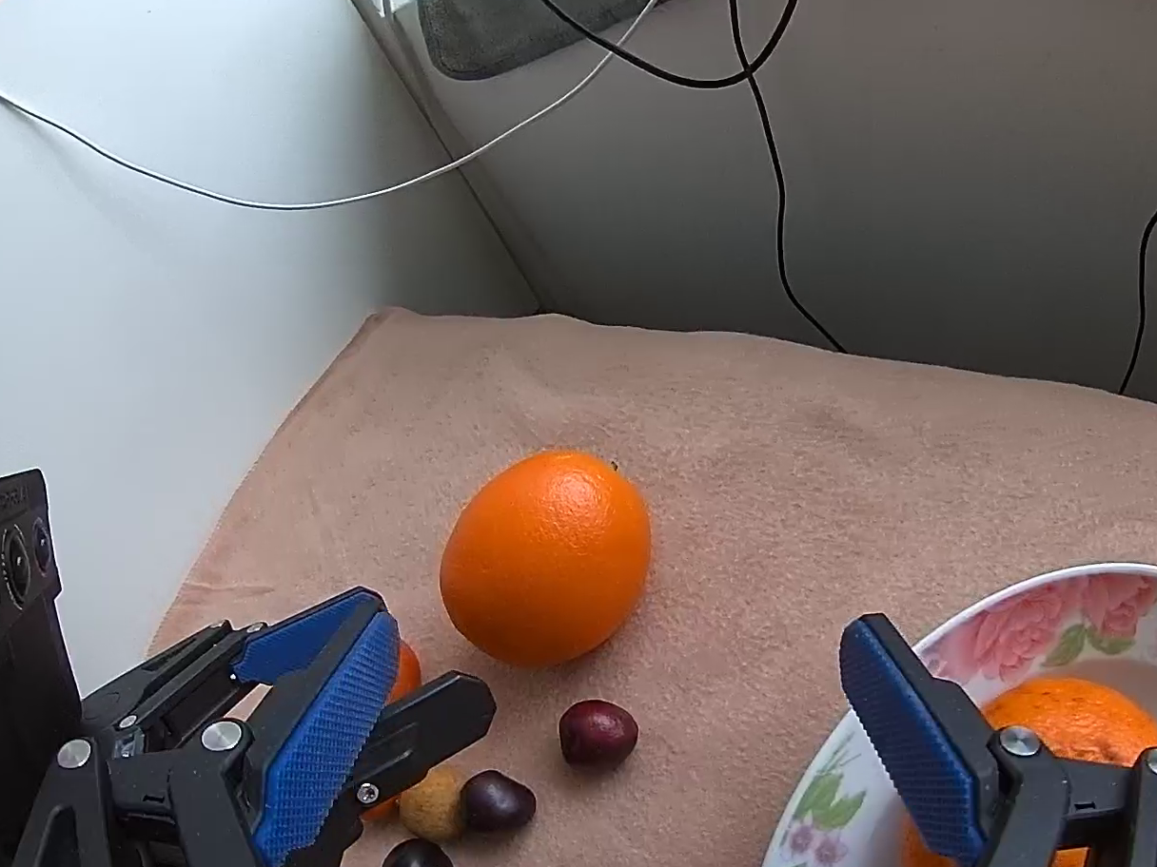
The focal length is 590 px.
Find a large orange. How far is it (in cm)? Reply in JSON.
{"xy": [545, 556], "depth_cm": 16.9}
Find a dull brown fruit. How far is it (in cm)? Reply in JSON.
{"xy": [429, 809], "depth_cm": 16.5}
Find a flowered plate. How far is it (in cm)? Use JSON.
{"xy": [852, 826], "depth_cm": 11.9}
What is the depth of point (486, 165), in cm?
42.0
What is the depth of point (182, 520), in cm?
29.9
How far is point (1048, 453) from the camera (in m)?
0.171
